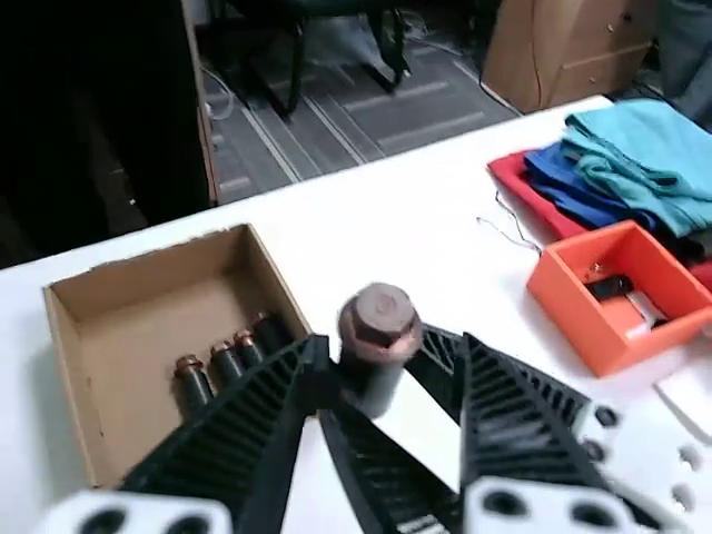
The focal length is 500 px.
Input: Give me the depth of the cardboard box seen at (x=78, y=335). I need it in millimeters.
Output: 381 millimeters
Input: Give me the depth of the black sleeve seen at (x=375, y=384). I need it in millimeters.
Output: 133 millimeters
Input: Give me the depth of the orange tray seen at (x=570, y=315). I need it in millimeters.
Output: 405 millimeters
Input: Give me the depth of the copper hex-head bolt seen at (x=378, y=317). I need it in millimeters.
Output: 121 millimeters
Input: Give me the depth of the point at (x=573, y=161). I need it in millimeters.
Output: 504 millimeters
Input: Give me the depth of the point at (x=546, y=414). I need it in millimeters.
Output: 97 millimeters
